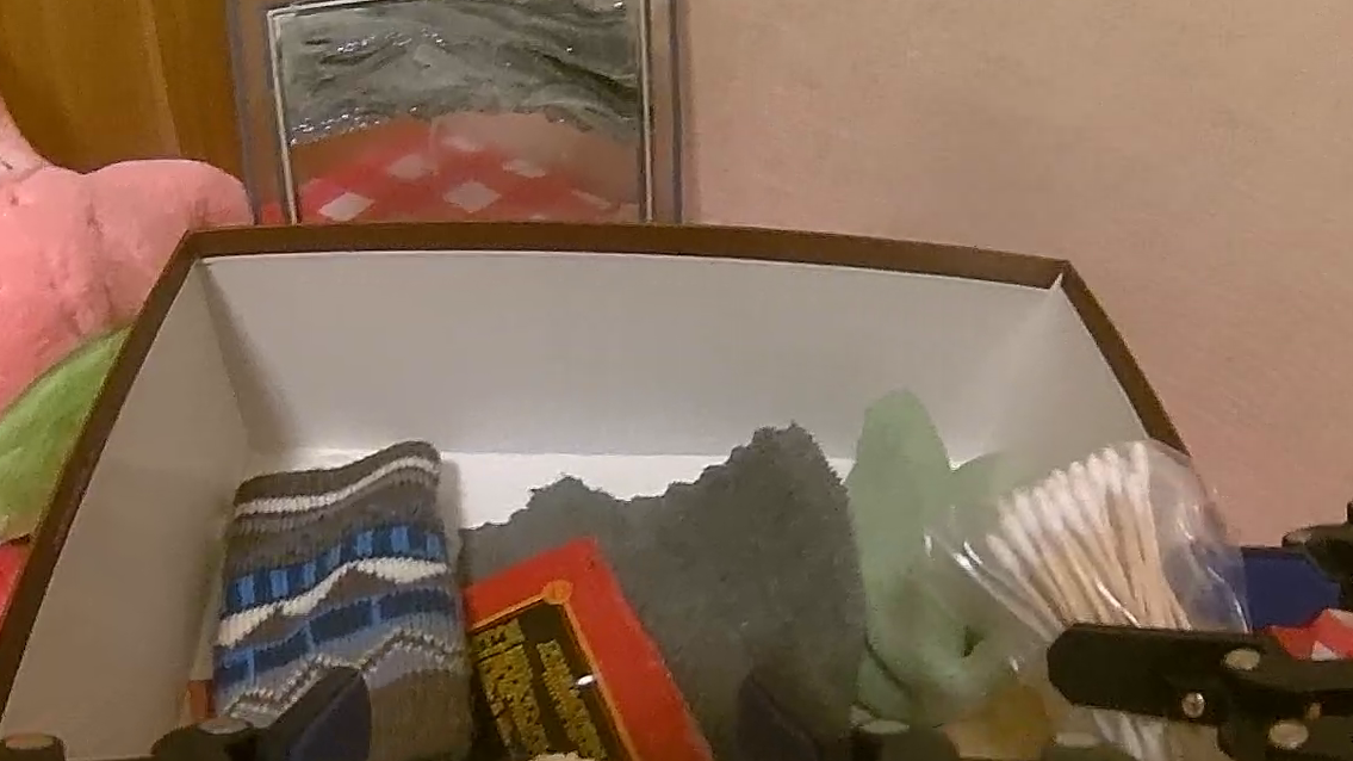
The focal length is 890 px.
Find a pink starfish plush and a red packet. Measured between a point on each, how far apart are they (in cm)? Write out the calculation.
Pink starfish plush: at (12, 272), depth ≈ 27.9 cm
Red packet: at (568, 670), depth ≈ 28.4 cm
Gap in the image plane ≈ 24.7 cm
Depth gap = 28.4 - 27.9 = 0.5 cm
Straight-line distance = √(gap in the image plane² + depth gap²) = √(24.7² + 0.5²) = 24.7 cm
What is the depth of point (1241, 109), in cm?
26.2
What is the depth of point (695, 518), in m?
0.313
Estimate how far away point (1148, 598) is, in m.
0.165
